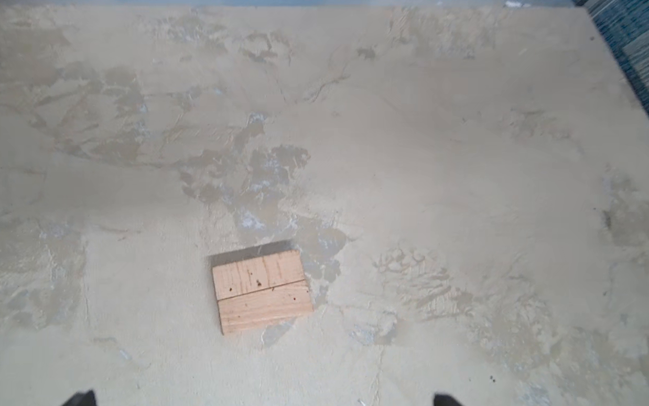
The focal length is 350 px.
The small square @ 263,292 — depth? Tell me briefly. About 0.286 m from the camera.
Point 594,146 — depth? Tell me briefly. About 0.484 m from the camera.
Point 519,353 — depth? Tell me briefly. About 0.363 m from the camera.
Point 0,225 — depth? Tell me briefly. About 0.245 m from the camera.
